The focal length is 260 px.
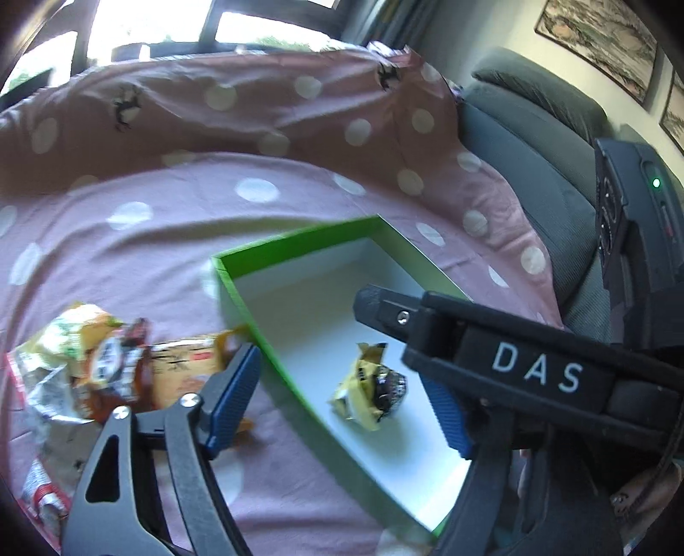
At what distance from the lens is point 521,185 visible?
55.3cm

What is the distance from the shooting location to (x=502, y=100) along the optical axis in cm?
62.8

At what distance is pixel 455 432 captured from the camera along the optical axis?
6.7cm

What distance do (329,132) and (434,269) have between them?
406mm

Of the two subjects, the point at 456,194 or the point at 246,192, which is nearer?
the point at 246,192

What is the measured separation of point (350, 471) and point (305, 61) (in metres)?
0.718

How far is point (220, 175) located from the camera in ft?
1.233

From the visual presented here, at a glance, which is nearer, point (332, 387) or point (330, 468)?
point (330, 468)

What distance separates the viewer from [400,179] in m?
0.598

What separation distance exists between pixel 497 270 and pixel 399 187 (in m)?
0.305

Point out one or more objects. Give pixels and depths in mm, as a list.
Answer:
- green box [299, 241]: 248 mm
- grey sofa [535, 141]: 576 mm
- cloth [171, 223]: 275 mm

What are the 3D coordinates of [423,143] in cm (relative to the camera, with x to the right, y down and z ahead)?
(21.3, -35.5, 59.7)

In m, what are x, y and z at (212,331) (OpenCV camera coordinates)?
(-0.119, 0.047, 0.217)

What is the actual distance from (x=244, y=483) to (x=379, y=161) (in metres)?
0.638

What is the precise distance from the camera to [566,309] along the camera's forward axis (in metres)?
0.525

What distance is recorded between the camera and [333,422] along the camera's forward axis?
0.196 m

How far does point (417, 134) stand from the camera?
1.920ft

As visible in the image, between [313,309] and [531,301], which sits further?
[531,301]
